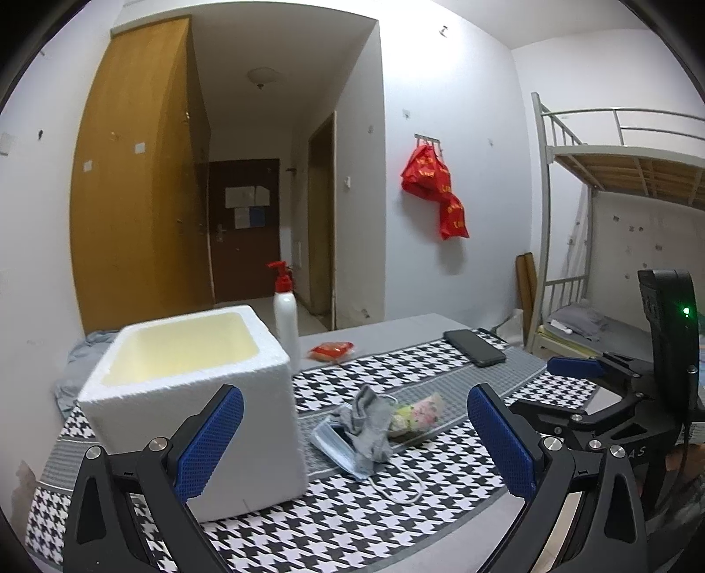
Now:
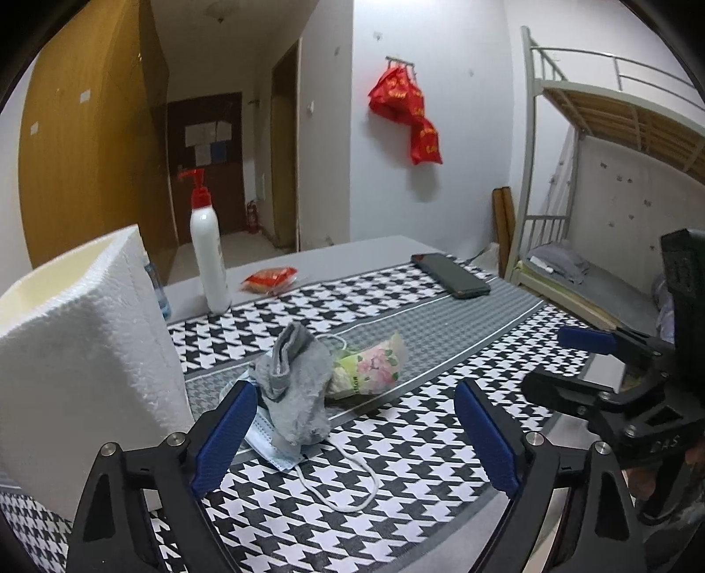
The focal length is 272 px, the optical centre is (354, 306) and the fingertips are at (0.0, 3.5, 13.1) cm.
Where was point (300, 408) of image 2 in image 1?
[374, 439]
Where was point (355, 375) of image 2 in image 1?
[409, 419]
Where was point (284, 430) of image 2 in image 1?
[364, 452]
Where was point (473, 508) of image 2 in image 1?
[487, 502]
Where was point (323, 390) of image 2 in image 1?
[387, 428]
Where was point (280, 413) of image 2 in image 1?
[360, 442]
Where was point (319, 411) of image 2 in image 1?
[385, 441]
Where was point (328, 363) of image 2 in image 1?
[390, 412]
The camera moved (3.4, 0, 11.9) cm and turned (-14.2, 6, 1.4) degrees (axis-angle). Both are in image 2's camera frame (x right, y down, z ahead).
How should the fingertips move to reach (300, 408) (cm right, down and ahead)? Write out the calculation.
Match in image 1: (374, 439)
Lens distortion: too large to triangulate
Depth by eye: about 18.2 cm
Right of the camera: about -3.9 cm
Down from the camera: about 7.3 cm
From the fingertips = (right, down, depth) - fingertips = (-3.9, 7.3, 18.2) - (0.0, 3.5, 13.1) = (-3.9, 3.8, 5.1) cm
Between the fingers? no
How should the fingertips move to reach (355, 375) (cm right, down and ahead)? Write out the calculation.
Match in image 1: (409, 419)
Lens distortion: too large to triangulate
Depth by eye: about 21.2 cm
Right of the camera = (x - centre x) * depth / focal length = (355 - 354) * 21.2 / 272 = 0.1 cm
Down from the camera = (y - centre y) * depth / focal length = (375 - 306) * 21.2 / 272 = 5.4 cm
From the fingertips = (right, down, depth) - fingertips = (0.1, 5.4, 21.2) - (0.0, 3.5, 13.1) = (0.1, 1.9, 8.1) cm
Between the fingers? no
